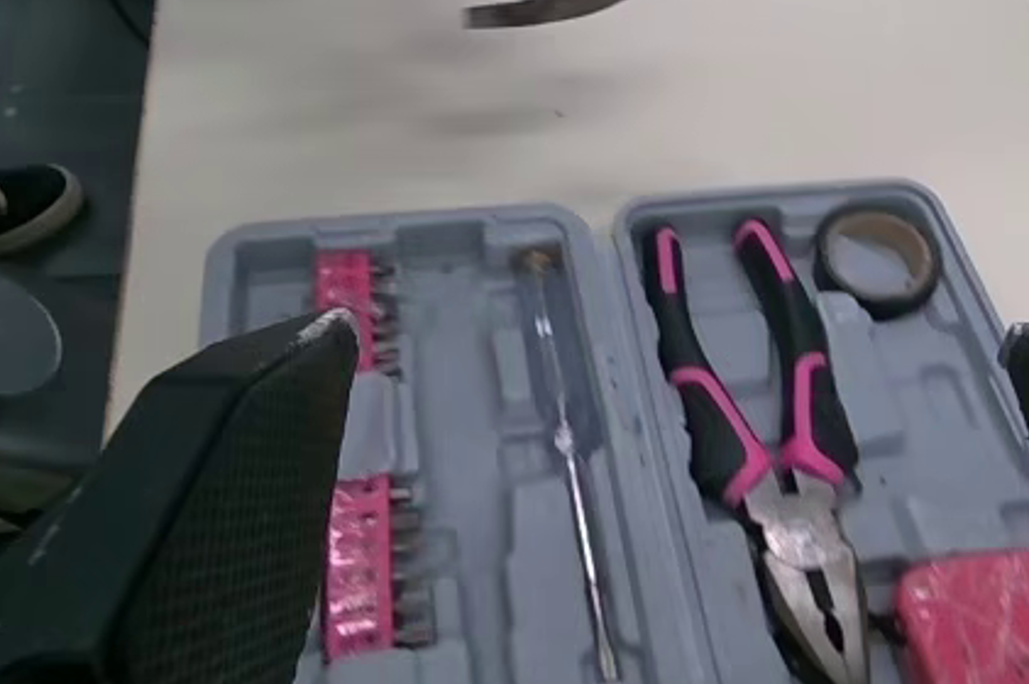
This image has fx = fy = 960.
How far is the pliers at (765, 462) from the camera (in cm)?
29.4
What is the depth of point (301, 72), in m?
0.378
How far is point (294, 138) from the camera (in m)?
0.357
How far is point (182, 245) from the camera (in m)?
0.324
